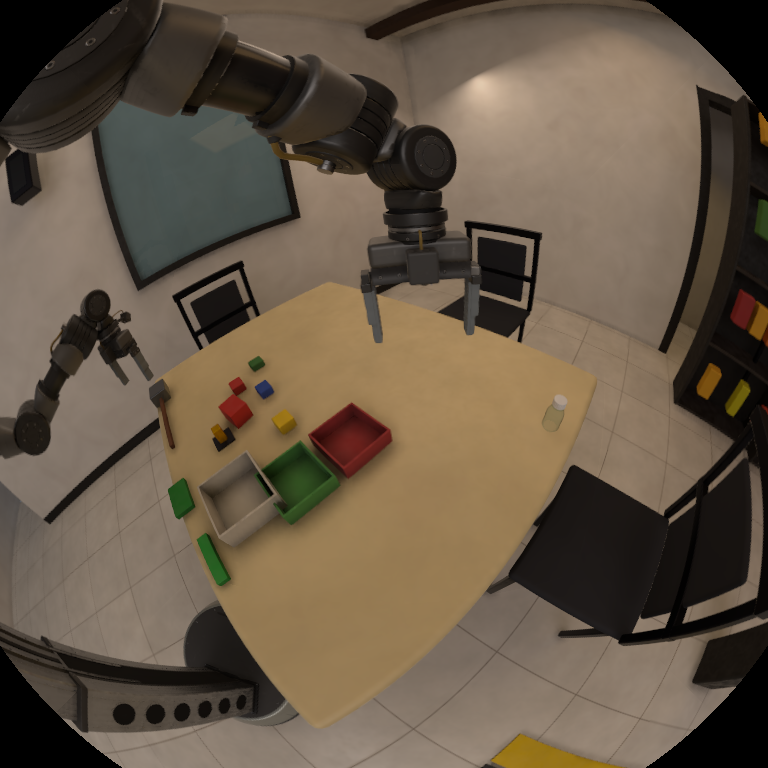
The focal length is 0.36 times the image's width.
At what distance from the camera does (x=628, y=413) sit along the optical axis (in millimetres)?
1345

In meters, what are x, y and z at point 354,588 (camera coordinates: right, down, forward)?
(-0.049, 0.337, 0.375)

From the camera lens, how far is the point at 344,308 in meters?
1.139

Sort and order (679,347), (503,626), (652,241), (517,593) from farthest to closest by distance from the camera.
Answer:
(679,347) > (652,241) > (517,593) > (503,626)

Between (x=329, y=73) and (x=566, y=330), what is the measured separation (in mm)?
2619

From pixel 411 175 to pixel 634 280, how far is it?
2729 millimetres

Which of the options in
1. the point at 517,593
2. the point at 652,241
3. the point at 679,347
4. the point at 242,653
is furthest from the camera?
the point at 679,347

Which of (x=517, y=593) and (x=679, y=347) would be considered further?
(x=679, y=347)

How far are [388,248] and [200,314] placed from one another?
1608 mm

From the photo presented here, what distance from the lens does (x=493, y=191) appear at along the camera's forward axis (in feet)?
7.200

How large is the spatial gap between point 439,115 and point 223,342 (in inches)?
120.67

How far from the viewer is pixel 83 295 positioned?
1021 millimetres

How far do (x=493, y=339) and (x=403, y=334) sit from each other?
29.7 cm

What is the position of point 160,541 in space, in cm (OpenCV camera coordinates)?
(-130.8, 92.2, 108.2)

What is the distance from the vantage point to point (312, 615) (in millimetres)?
340

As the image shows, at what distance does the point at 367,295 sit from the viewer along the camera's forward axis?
0.317m

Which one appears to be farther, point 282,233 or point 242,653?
point 282,233

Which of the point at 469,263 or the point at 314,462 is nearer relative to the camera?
the point at 469,263

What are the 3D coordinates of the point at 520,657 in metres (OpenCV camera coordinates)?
(0.517, 1.036, 0.602)

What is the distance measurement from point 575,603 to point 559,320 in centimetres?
243.4

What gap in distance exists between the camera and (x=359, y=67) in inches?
56.37

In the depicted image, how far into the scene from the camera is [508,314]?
4.907ft

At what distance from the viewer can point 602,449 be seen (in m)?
1.218
